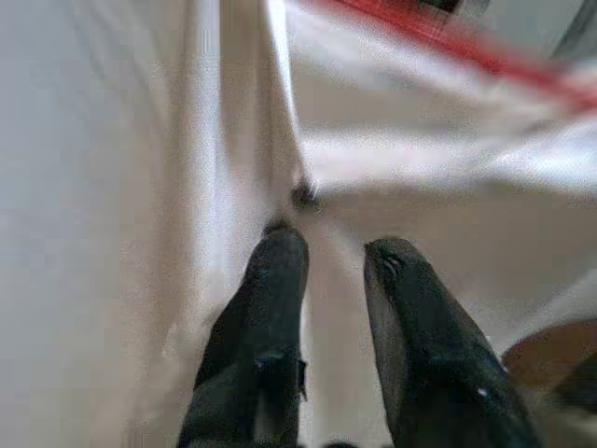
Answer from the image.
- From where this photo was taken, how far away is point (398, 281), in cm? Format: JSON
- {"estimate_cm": 7.3}
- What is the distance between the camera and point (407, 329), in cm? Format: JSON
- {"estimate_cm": 6.5}
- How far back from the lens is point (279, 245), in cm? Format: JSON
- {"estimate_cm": 8.3}
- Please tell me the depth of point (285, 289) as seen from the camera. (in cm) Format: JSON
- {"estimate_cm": 7.1}
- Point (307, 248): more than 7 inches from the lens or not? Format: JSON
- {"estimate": false}
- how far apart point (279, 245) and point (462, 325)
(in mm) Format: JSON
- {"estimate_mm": 40}
